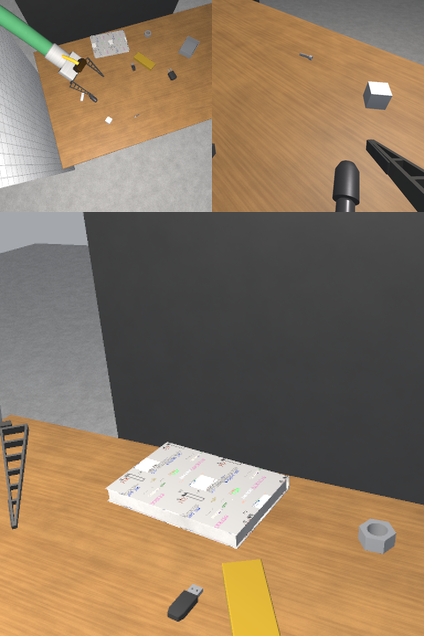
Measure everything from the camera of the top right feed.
How much farther forward along the approach axis is the cube at pixel (377,95) than the fingertips (cm)? Answer: About 10.5 centimetres
Verify: TCP axis passes within 4 centimetres of the plug at pixel (346,186). (Y/N) Answer: N
What's the sideways correction so the jaws line up with the cube at pixel (377,95) (cm)? Answer: Right by 10.4 centimetres
Give me the in-plane correction for aiming the gripper at the bolt. Report lengths in cm. Answer: Right by 2.9 centimetres, then up by 5.9 centimetres
Robot self-check: advance 8.7 centimetres in gripper direction; still short of the bolt? (Y/N) Answer: Y
i need the depth for the plug at pixel (346,186)
Report lengths in cm. Answer: About 15.4 centimetres
For alignment with the cube at pixel (377,95), how much vertical motion in the tool frame does the gripper need (cm)? Answer: Up by 1.4 centimetres
